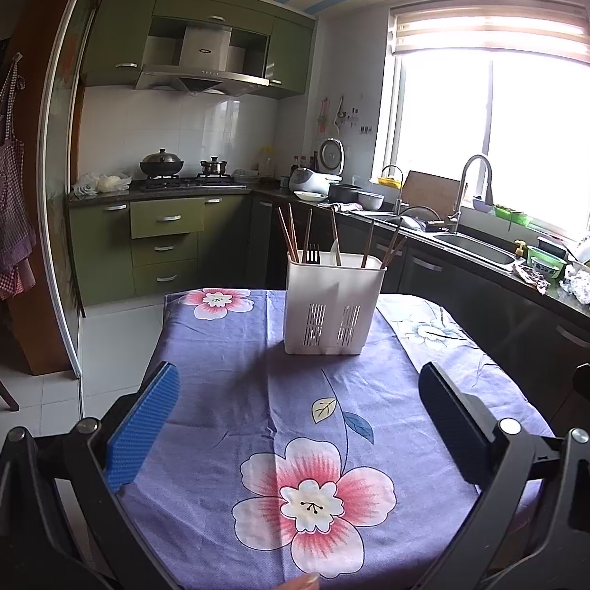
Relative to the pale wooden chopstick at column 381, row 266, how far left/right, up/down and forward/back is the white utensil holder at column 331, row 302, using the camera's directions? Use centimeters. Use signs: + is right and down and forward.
[-8.0, +5.4, -1.2]
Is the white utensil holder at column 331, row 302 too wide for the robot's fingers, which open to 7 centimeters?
yes
